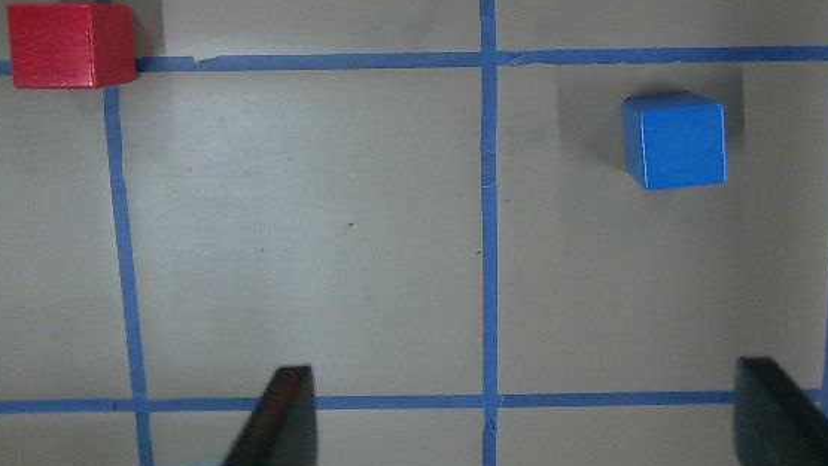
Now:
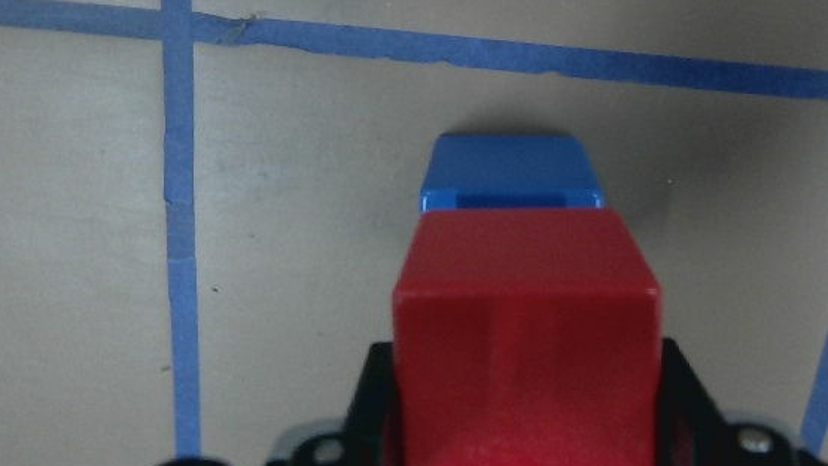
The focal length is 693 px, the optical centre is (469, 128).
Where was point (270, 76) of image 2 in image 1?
[535, 79]
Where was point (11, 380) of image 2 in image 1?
[388, 272]
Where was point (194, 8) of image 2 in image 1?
[497, 48]
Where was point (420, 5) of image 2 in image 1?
[610, 35]
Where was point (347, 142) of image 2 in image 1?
[576, 109]
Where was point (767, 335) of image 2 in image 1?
[806, 192]
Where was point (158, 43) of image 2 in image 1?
[479, 69]
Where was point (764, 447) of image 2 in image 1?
on the gripper
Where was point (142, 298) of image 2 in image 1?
[466, 211]
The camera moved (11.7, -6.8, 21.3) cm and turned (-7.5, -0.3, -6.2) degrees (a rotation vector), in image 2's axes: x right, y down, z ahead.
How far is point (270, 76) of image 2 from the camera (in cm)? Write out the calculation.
In image 1: (535, 79)
Lens distortion: small
Corrected for the turn = (535, 79) rotated by (7.5, 0.3, 6.2) degrees = (550, -6)
Disparity in x = 550 − 270 = 280 px
Pixels from centre = 550 − 469 = 81 px
Depth = (focal length × move right − pixels from centre × move ahead) ÷ disparity = (693 × 11.7 − 81 × 21.3) ÷ 280 = (8108.1 − 1725.3) ÷ 280 = 6382.8 ÷ 280 = 22.8 cm
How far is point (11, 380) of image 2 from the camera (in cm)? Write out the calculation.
In image 1: (388, 272)
Lens distortion: small
Corrected for the turn = (388, 272) rotated by (7.5, 0.3, 6.2) degrees = (383, 170)
Disparity in x = 383 − 11 = 372 px
Pixels from centre = 383 − 469 = -86 px
Depth = (focal length × move right − pixels from centre × move ahead) ÷ disparity = (693 × 11.7 − (-86) × 21.3) ÷ 372 = (8108.1 − (-1831.8)) ÷ 372 = 9939.9 ÷ 372 = 26.7 cm
